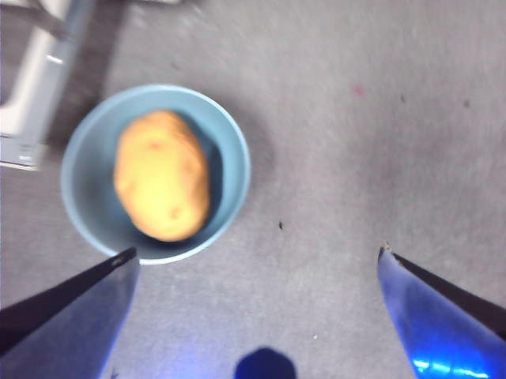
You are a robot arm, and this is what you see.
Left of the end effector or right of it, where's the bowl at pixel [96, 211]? left
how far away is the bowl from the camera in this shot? 24.7 cm
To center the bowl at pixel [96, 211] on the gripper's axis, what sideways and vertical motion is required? left 11.2 cm / down 3.2 cm
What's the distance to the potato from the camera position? 23.7 cm
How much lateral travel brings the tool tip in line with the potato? left 6.5 cm
